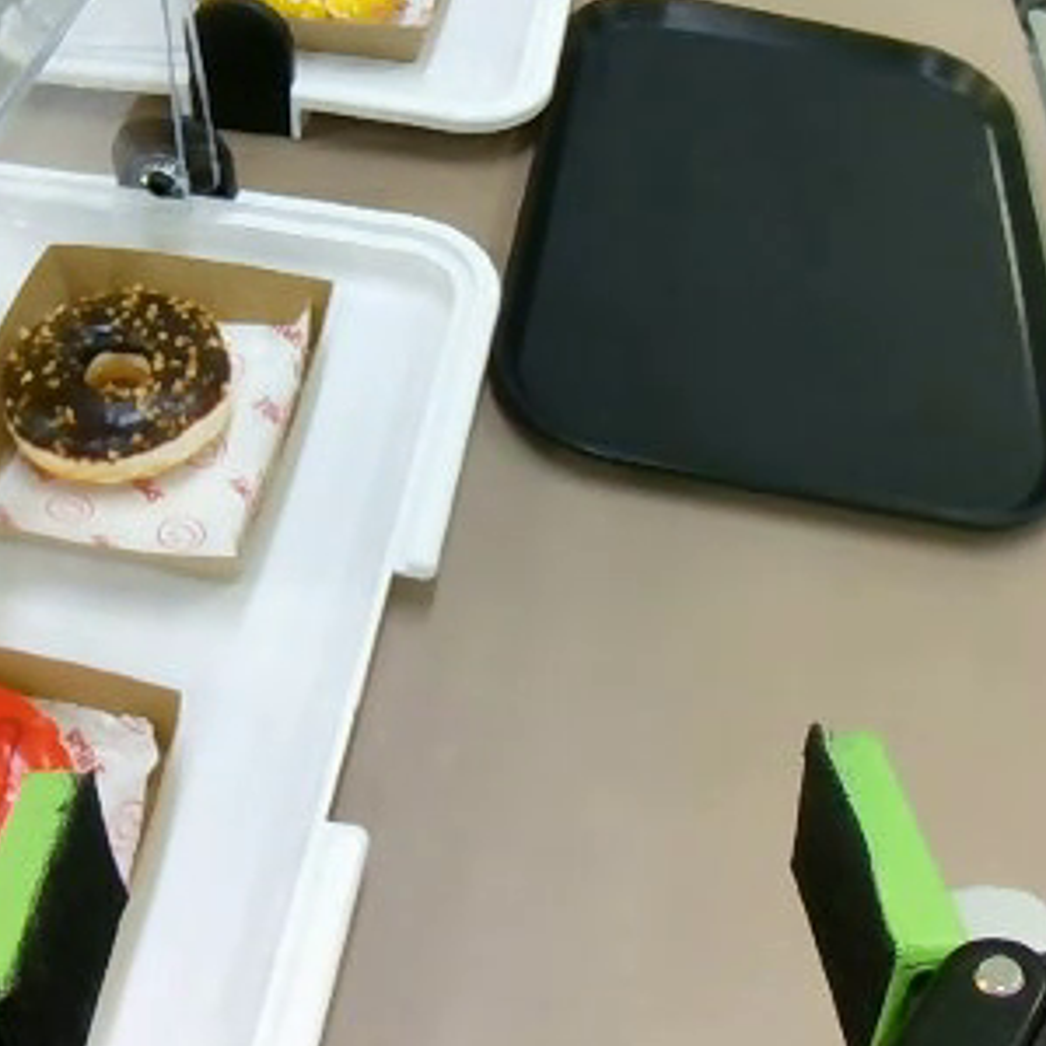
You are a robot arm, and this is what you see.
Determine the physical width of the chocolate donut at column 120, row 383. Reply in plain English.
The chocolate donut at column 120, row 383 has a width of 9.2 centimetres.

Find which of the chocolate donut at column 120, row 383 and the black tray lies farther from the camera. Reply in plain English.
Depth comparison of the chocolate donut at column 120, row 383 and the black tray: the farther is the black tray.

